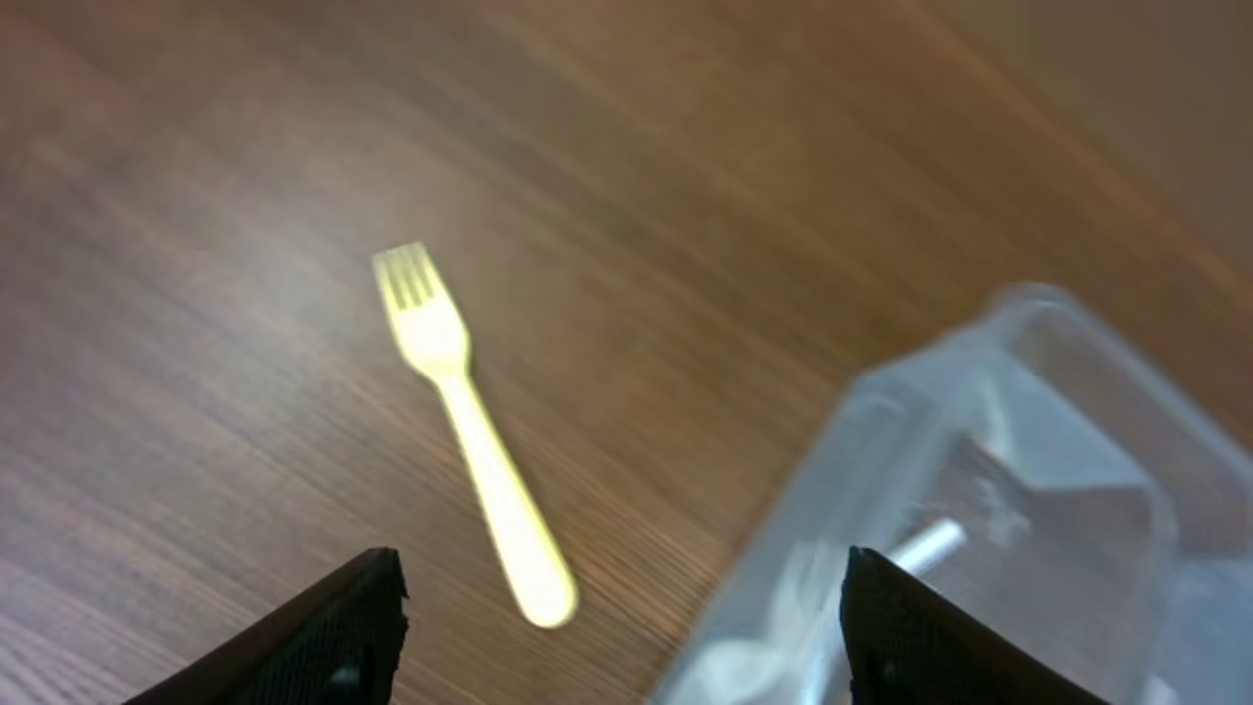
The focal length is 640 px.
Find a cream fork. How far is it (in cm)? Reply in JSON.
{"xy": [433, 335], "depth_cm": 25.9}
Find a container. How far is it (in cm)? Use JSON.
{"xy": [1015, 461], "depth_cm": 30.0}
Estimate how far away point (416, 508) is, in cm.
24.6
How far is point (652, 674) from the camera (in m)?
0.254
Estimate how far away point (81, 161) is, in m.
0.245
